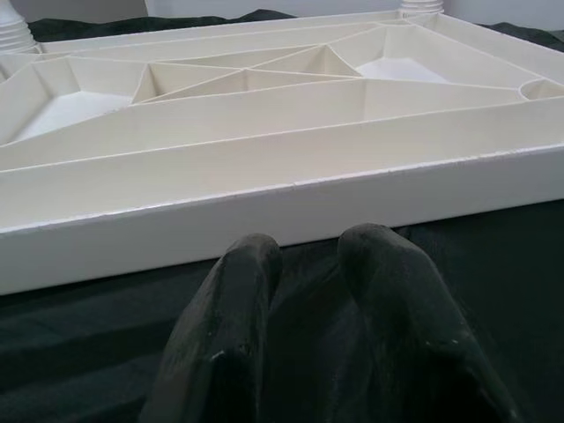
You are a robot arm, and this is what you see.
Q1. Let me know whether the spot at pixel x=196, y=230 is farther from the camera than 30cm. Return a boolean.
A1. false

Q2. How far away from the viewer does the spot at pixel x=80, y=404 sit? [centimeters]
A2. 11.1cm

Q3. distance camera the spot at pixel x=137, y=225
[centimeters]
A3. 12.7cm

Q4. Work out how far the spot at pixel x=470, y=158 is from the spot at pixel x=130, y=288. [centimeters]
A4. 14.4cm

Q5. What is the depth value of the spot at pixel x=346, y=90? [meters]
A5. 0.205m

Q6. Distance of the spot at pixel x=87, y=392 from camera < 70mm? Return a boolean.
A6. false

